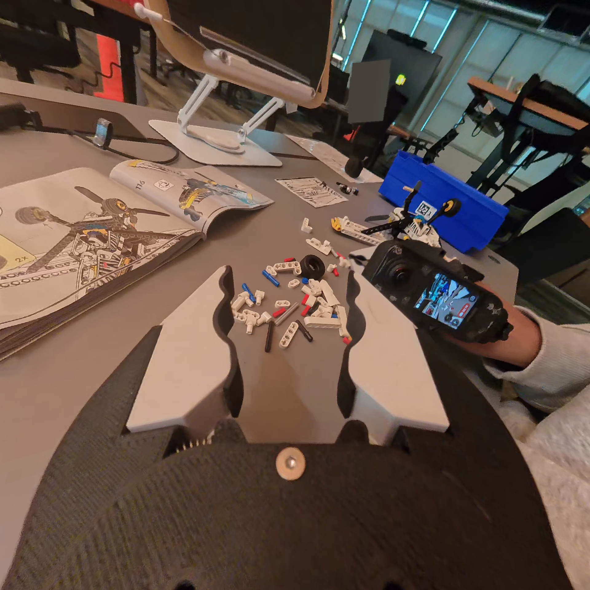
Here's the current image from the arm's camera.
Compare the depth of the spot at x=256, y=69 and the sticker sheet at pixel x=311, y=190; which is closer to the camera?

The spot at x=256, y=69.

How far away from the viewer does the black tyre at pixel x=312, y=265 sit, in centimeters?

Approximately 30.2 cm.

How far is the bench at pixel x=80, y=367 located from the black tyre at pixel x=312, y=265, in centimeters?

Approximately 22.9 cm.

